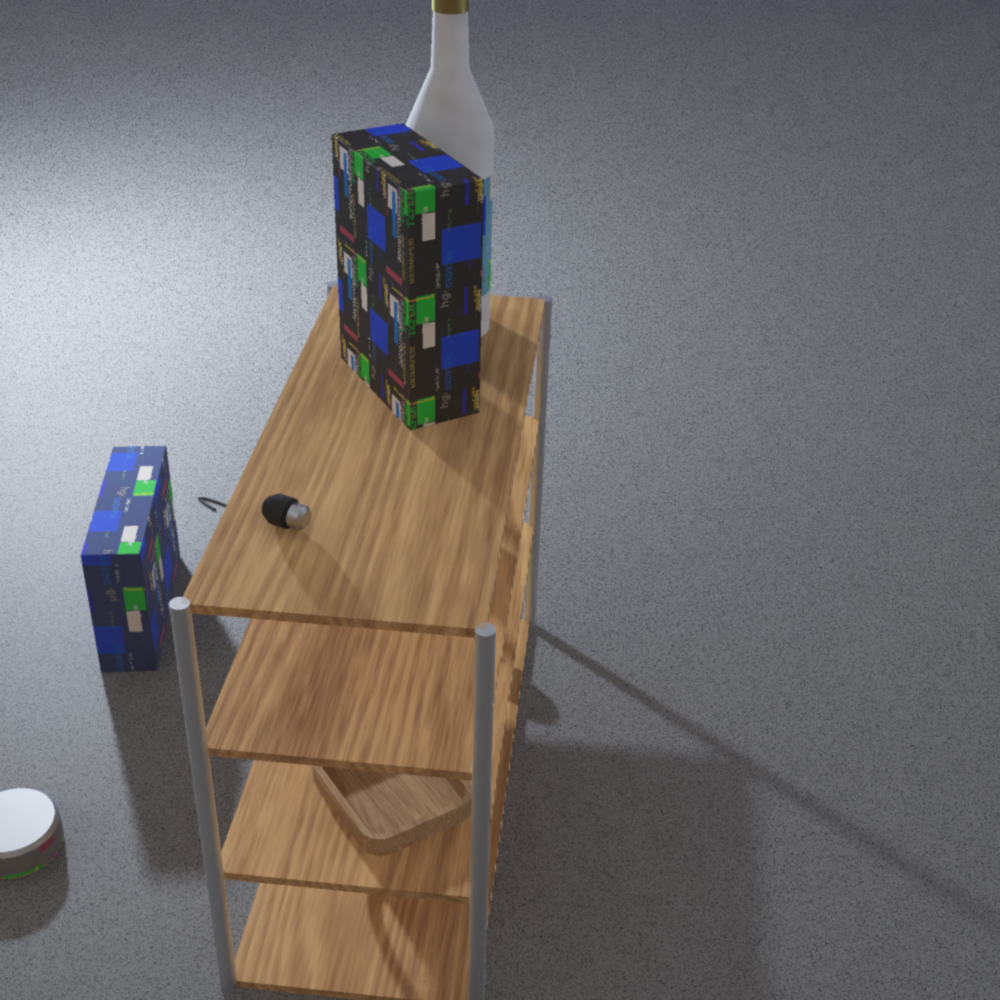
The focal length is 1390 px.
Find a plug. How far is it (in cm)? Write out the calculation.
Position in the image: (286, 512)
Opposite edges: (262, 504), (310, 520)
Apparent span = sqrt((310 - 262)^2 + (520 - 504)^2) = 51 px
Actual span ≈ 3.7 cm
Depth = focal length * actual span / apparent span = 1390 * 3.7 / 51 = 100.8 cm
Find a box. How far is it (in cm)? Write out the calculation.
Position in the image: (409, 272)
Opposite edges: (406, 126), (419, 427)
Apparent span = sqrt((419 - 406)^2 + (427 - 126)^2) = 301 px
Actual span ≈ 24.3 cm
Depth = focal length * actual span / apparent span = 1390 * 24.3 / 301 = 112.2 cm
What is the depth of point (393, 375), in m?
1.127
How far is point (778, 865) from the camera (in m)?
1.280
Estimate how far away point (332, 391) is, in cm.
117.7
